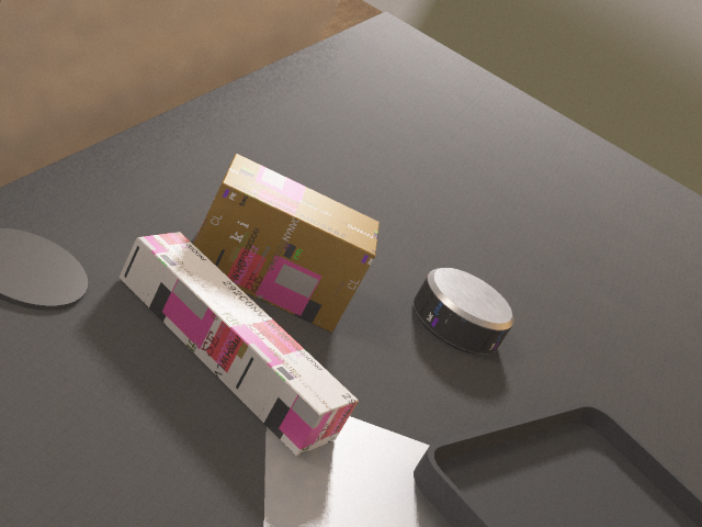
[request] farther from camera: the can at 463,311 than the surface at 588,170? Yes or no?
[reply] no
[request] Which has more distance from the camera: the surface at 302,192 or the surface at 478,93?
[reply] the surface at 478,93
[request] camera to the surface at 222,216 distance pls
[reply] roughly 84.0 cm
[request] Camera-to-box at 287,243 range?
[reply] roughly 84.5 cm
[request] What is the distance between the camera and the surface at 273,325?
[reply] roughly 77.1 cm
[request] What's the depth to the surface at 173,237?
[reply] roughly 80.8 cm
